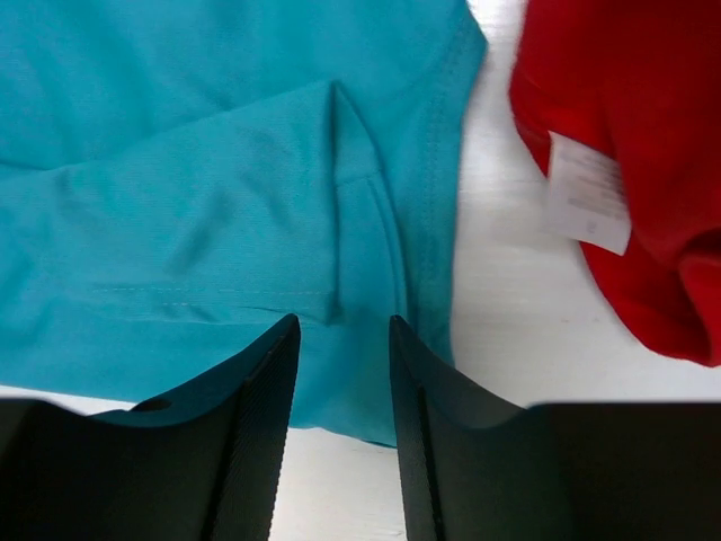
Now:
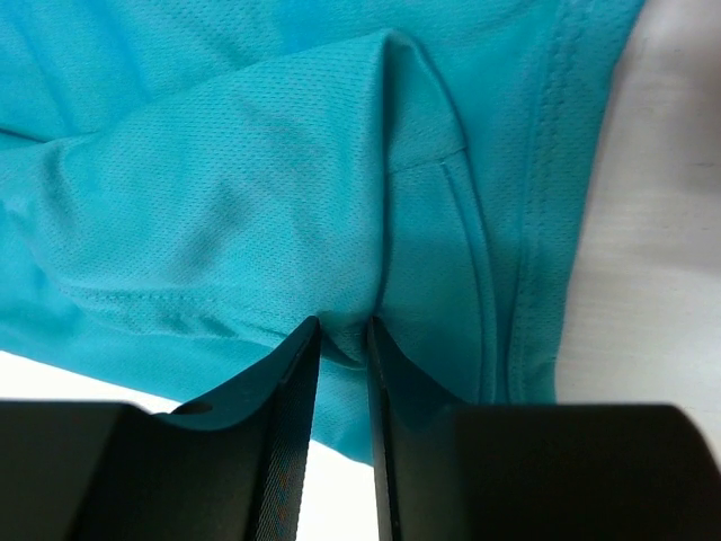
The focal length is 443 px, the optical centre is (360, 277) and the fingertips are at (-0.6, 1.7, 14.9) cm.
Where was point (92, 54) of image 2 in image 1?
[100, 97]
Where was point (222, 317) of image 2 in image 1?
[209, 302]
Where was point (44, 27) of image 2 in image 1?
[57, 73]
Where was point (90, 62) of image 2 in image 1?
[98, 103]
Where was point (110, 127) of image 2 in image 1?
[117, 155]
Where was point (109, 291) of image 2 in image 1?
[113, 284]
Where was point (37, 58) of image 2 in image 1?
[48, 99]
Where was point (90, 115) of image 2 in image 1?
[94, 147]
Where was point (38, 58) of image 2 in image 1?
[49, 99]
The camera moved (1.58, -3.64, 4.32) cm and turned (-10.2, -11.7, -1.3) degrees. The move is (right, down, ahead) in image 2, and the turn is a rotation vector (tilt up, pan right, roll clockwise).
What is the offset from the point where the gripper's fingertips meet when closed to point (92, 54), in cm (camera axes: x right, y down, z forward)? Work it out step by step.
In image 1: (100, 97)
Lens distortion: small
With the camera's turn undone = (100, 97) rotated by (10.2, 11.7, 1.3) degrees = (198, 15)
Disparity in x = 198 − 92 = 106 px
Pixels from centre = 198 − 360 = -162 px
Depth = (focal length × move right − pixels from centre × move ahead) ÷ disparity = (443 × 1.58 − (-162) × 4.32) ÷ 106 = (699.94 − (-699.84)) ÷ 106 = 1399.78 ÷ 106 = 13.2 cm
Right of the camera = (x − centre x) × depth ÷ focal length = (92 − 360) × 13.2 ÷ 443 = -8.0 cm
Down from the camera = (y − centre y) × depth ÷ focal length = (54 − 277) × 13.2 ÷ 443 = -6.6 cm
Offset = (right, down, depth) − fingertips = (-8.0, -6.6, 13.2) − (-0.6, 1.7, 14.9) = (-7.4, -8.3, -1.7) cm
Between the fingers? no
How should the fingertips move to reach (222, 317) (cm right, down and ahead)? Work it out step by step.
In image 1: (209, 302)
Lens distortion: small
With the camera's turn undone = (209, 302) rotated by (10.2, 11.7, 1.3) degrees = (305, 221)
Disparity in y = 221 − 317 = -96 px
Pixels from centre = 221 − 277 = -56 px
Depth = (focal length × move down − pixels from centre × move ahead) ÷ disparity = (443 × (-3.64) − (-56) × 4.32) ÷ (-96) = (-1612.52 − (-241.92)) ÷ (-96) = -1370.6 ÷ (-96) = 14.3 cm
Right of the camera = (x − centre x) × depth ÷ focal length = (222 − 360) × 14.3 ÷ 443 = -4.5 cm
Down from the camera = (y − centre y) × depth ÷ focal length = (317 − 277) × 14.3 ÷ 443 = 1.3 cm
Offset = (right, down, depth) − fingertips = (-4.5, 1.3, 14.3) − (-0.6, 1.7, 14.9) = (-3.9, -0.4, -0.6) cm
Between the fingers? maybe
